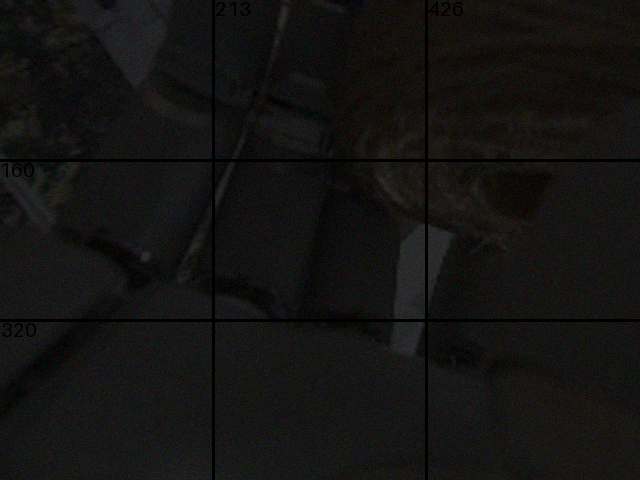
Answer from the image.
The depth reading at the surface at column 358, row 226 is 12.3 centimeters.
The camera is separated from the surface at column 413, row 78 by 8.9 centimeters.
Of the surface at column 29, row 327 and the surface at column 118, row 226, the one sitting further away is the surface at column 118, row 226.
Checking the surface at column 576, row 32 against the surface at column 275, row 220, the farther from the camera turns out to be the surface at column 275, row 220.
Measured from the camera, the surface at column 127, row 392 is 6.9 centimeters away.
